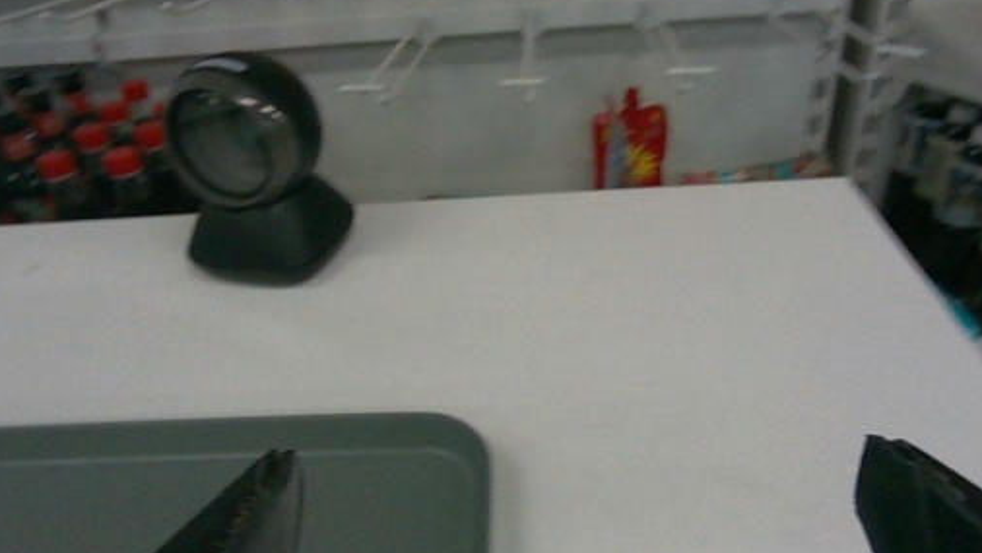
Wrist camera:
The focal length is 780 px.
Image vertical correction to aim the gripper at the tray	Down.
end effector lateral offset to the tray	Left by 21 centimetres.
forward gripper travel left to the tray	18 centimetres.
